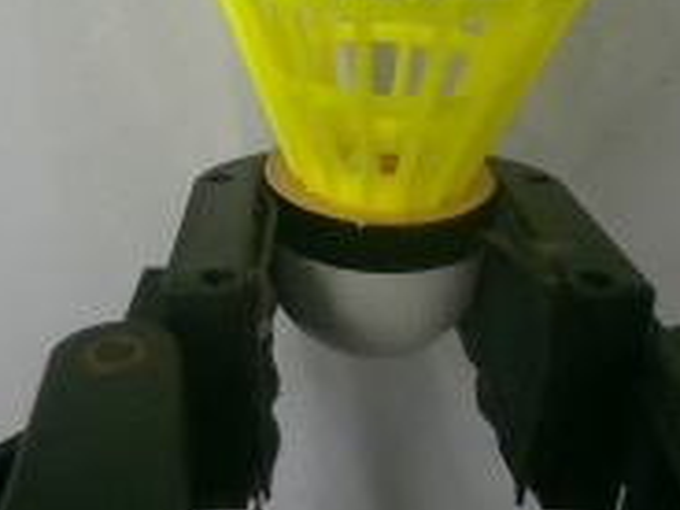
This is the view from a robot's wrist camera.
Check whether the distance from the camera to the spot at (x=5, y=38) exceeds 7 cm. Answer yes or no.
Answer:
yes
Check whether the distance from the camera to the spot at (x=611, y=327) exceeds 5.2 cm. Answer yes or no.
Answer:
yes
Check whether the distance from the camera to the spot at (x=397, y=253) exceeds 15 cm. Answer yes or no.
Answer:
no
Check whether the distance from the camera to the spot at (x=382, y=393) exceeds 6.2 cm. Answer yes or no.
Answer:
yes
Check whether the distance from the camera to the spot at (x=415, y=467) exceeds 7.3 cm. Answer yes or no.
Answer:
yes
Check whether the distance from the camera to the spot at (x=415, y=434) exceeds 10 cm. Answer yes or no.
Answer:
yes
